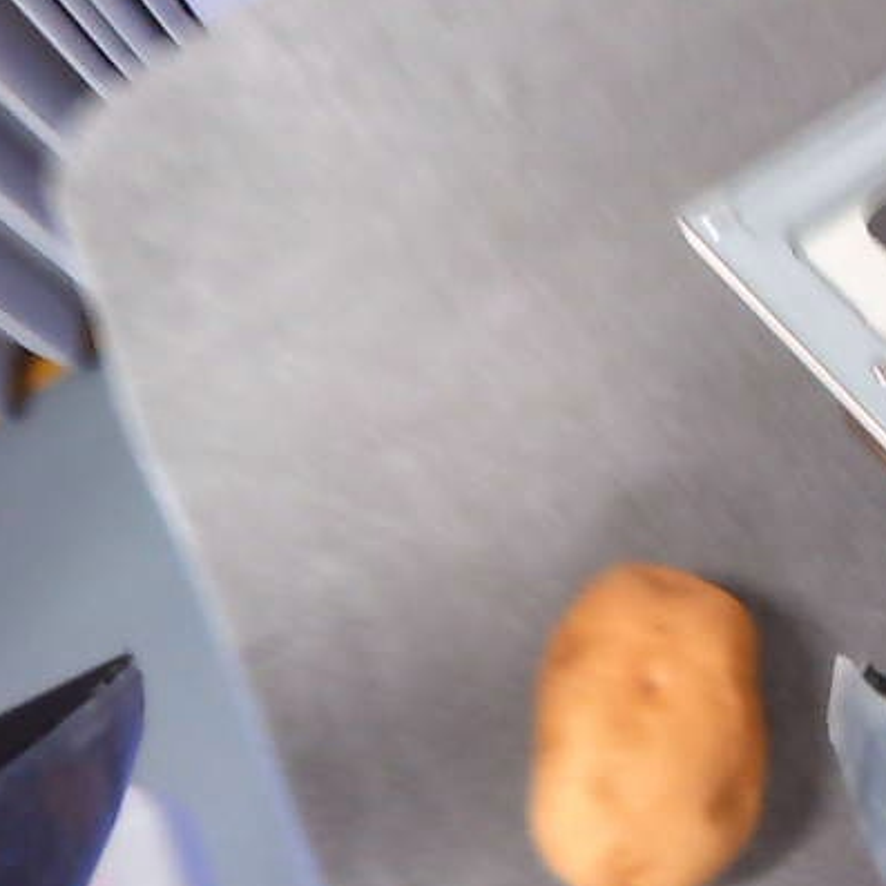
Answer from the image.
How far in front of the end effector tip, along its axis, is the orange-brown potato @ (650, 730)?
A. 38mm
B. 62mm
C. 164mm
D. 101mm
D. 101mm

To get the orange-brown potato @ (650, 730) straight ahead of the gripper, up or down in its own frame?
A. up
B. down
B. down

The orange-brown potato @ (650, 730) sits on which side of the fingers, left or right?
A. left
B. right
B. right

